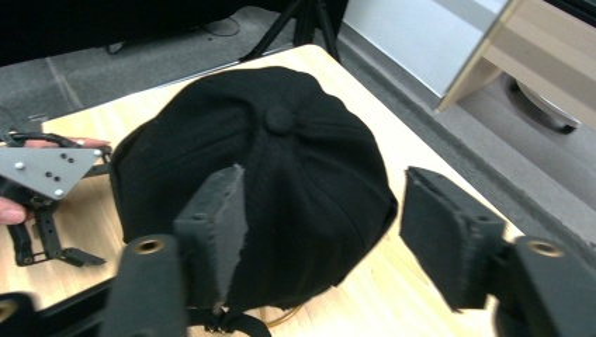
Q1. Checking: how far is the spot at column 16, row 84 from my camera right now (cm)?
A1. It's roughly 125.0 centimeters from the lens.

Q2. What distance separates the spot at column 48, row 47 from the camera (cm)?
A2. Looks like 122.0 centimeters.

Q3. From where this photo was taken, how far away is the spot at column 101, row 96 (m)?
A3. It's roughly 1.291 meters from the lens.

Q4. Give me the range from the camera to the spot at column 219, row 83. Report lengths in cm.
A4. 17.1 centimeters, roughly.

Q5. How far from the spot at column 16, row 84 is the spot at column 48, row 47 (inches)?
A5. My estimate is 8.5 inches.

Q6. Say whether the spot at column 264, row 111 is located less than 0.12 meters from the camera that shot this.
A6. no

